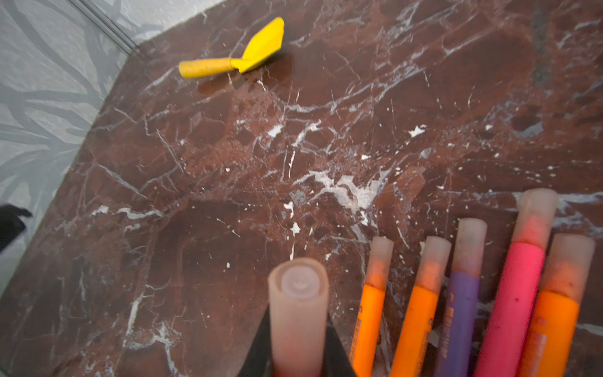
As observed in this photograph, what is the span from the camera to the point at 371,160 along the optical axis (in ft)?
0.673

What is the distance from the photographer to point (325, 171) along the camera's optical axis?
0.725ft

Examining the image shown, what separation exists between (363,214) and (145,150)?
0.390m

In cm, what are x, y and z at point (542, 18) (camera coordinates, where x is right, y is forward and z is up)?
(22.1, 18.9, 14.3)

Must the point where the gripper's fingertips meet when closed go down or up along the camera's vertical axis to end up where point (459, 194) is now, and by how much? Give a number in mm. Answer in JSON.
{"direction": "up", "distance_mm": 47}

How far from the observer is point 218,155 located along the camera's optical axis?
0.972 feet

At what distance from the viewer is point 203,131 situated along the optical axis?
0.331 meters

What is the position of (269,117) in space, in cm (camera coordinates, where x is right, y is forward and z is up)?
(-3.3, 28.4, 9.2)

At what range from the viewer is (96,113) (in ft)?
1.943

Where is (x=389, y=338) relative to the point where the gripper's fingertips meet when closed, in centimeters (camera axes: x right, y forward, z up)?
(7.0, 5.9, -5.0)

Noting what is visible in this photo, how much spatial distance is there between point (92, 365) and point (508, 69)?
0.523m

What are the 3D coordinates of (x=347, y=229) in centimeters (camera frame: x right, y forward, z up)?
(4.8, 19.1, -3.3)

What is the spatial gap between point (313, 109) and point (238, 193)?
133 mm

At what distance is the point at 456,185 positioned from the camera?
16.9 centimetres

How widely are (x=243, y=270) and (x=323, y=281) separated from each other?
180mm

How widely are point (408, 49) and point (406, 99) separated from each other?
6.6 cm

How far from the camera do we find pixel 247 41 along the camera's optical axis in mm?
377

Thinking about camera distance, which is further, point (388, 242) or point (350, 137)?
point (350, 137)

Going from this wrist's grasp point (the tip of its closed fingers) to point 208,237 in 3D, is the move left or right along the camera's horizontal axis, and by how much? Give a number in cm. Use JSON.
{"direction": "left", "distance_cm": 10.0}

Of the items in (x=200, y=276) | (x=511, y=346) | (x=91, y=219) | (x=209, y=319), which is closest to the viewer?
(x=511, y=346)

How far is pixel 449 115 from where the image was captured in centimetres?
19.1

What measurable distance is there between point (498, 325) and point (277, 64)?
34.8cm

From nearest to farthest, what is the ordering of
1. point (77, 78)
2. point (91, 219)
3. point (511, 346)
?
point (511, 346)
point (91, 219)
point (77, 78)

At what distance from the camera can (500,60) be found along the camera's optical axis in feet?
0.625

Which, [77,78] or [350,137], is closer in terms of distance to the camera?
[350,137]

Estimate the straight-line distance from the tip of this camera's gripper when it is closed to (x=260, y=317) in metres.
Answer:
0.118

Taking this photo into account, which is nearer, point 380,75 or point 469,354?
point 469,354
